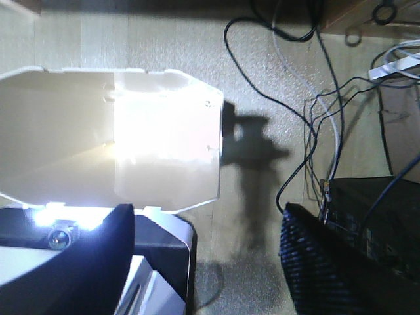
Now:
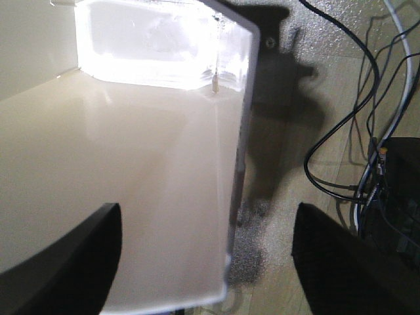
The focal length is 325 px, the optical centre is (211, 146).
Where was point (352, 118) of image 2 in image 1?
[304, 165]
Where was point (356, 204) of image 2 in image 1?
hidden
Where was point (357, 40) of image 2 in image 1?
[298, 114]
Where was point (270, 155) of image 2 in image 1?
[251, 197]
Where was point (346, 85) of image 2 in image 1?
[296, 143]
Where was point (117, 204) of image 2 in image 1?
on the gripper
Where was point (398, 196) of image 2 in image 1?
[341, 214]
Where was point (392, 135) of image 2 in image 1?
[334, 177]
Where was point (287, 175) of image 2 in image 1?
[265, 212]
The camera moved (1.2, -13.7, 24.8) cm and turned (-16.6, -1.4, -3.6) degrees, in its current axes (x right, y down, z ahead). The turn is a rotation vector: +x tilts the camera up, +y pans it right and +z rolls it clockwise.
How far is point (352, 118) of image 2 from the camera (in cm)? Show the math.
Same point in image 1: (304, 165)
Lens distortion: small
Corrected for the turn = (304, 165) rotated by (16.6, 1.4, 3.6) degrees = (317, 76)
Disparity in y = 76 − 118 = -42 px
Pixels from centre = 76 − 146 = -70 px
Depth = (focal length × move down − pixels from centre × move ahead) / disparity = (325 × (-13.7) − (-70) × 24.8) / (-42) = (-4452.5 − (-1736)) / (-42) = -2716.5 / (-42) = 64.7 cm
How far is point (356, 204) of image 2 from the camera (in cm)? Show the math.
Same point in image 1: hidden, so can't triangulate
Estimated depth ≈ 67.4 cm
